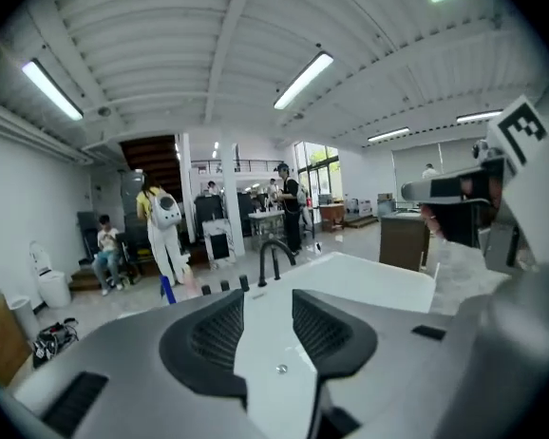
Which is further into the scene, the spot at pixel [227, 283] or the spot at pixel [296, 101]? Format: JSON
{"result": "spot at pixel [296, 101]"}

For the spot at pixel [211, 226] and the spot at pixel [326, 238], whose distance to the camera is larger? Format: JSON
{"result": "spot at pixel [326, 238]"}

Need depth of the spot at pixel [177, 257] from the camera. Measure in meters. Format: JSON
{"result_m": 1.81}

